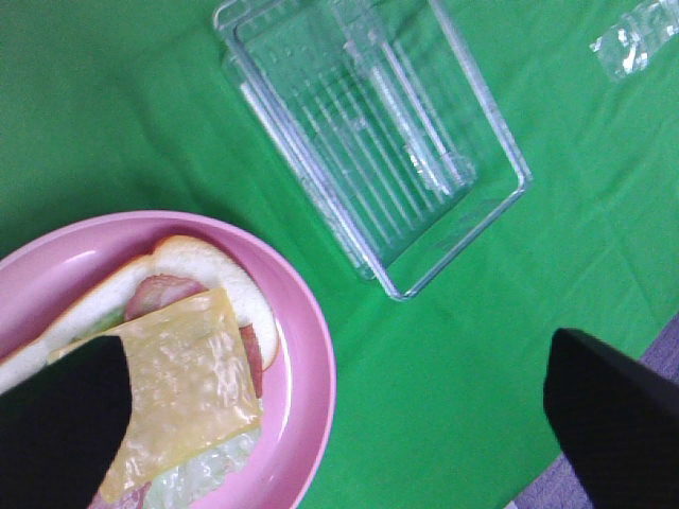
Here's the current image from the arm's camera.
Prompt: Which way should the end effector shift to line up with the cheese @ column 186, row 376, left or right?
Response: Left

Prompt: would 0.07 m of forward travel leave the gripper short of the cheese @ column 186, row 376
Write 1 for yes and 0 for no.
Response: 1

